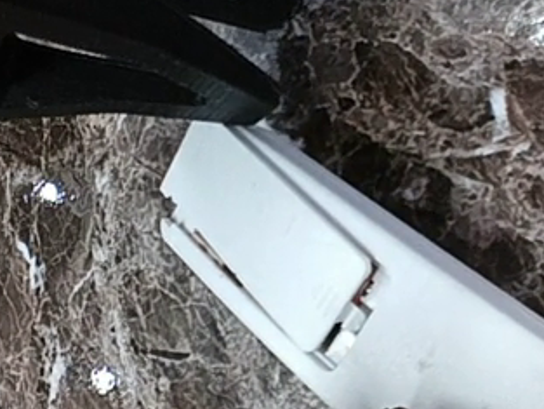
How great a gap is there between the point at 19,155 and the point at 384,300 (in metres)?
0.194

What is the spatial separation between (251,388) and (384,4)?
0.103 m

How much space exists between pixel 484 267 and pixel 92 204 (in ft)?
0.450

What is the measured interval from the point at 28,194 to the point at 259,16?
0.471 feet

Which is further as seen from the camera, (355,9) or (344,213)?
(355,9)

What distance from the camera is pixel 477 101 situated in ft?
0.401

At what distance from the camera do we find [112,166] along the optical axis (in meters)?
0.199

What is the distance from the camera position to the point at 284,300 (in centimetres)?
12.0

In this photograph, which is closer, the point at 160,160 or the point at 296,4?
the point at 296,4

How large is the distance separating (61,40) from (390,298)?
74 millimetres

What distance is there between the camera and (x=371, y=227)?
111 mm

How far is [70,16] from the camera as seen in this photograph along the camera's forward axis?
0.089m

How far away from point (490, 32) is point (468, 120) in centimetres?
2.1

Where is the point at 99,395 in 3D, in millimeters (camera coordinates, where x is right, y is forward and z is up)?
(-58, 188, -65)

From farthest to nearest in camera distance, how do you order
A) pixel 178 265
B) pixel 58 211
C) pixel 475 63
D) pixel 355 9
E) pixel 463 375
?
pixel 58 211 → pixel 178 265 → pixel 355 9 → pixel 475 63 → pixel 463 375

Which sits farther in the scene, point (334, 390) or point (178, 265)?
point (178, 265)

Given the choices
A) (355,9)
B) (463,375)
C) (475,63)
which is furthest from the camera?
(355,9)

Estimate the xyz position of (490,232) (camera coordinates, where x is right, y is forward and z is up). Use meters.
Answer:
(0.045, 0.117, -0.006)

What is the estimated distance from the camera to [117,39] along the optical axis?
9.7 centimetres

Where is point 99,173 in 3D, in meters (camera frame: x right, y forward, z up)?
(-0.060, 0.204, 0.010)

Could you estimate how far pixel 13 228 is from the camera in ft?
0.786

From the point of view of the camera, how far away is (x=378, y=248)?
0.110 meters

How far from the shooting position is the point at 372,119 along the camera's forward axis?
138mm
